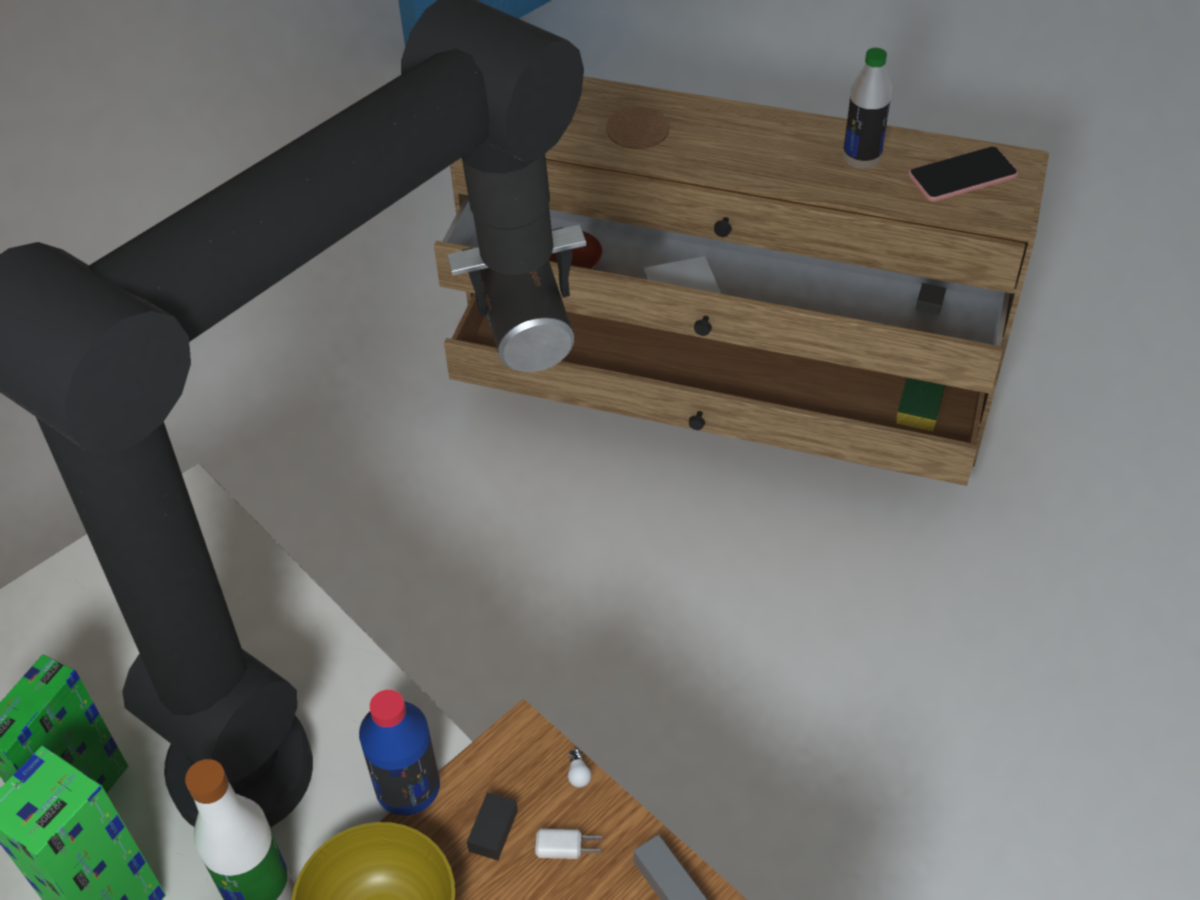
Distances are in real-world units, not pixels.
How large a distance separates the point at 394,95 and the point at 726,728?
1.357 meters

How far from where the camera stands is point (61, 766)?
1.212m

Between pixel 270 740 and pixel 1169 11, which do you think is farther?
pixel 1169 11

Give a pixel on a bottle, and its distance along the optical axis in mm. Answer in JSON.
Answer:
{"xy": [399, 754], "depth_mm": 1327}

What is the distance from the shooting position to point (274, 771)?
1403 millimetres

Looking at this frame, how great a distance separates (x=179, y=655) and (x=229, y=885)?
0.211 meters

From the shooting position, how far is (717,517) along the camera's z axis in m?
2.519

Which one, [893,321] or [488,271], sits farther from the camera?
[893,321]

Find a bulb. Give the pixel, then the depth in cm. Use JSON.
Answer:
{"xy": [578, 769], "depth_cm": 141.1}

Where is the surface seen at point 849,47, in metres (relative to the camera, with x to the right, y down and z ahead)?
(0.551, -0.890, 3.340)

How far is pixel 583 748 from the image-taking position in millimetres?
2251

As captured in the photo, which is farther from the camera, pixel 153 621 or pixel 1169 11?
pixel 1169 11

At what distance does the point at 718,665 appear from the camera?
233.7 cm

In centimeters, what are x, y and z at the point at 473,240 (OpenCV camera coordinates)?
(-20.9, -34.6, 249.8)

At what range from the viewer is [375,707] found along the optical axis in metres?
1.311

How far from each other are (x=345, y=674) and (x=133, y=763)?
21.6cm

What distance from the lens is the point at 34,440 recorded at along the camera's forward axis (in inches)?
104.79

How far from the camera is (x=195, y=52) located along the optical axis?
11.100 ft

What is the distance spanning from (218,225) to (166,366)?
4.28 inches
